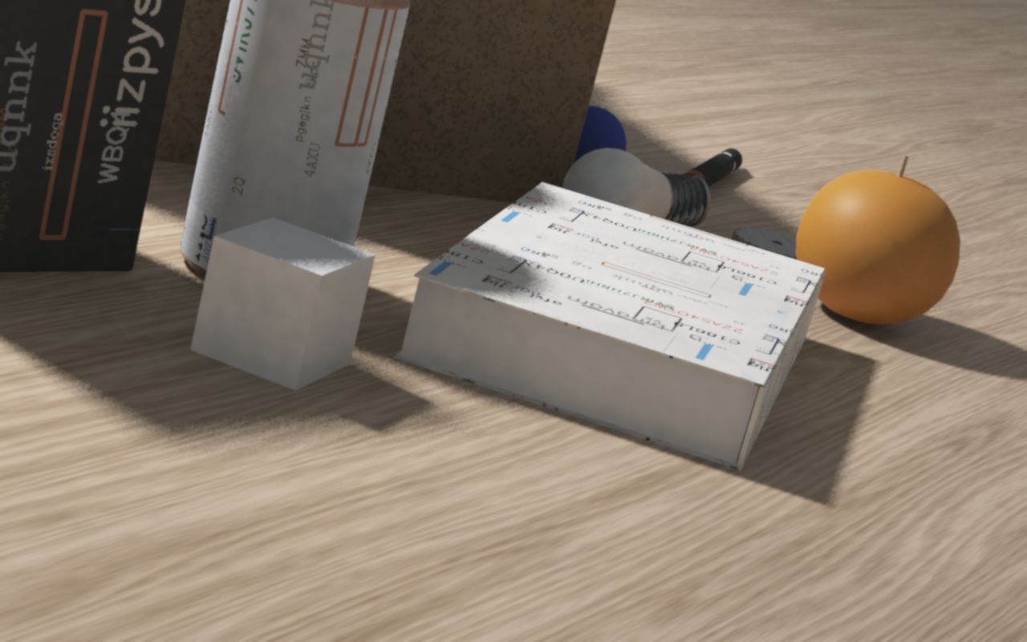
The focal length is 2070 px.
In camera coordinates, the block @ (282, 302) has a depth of 69.7 centimetres.
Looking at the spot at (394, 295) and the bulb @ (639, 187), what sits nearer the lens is the spot at (394, 295).
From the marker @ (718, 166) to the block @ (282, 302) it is 50.8 centimetres.
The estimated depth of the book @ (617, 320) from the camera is 75.6 centimetres.
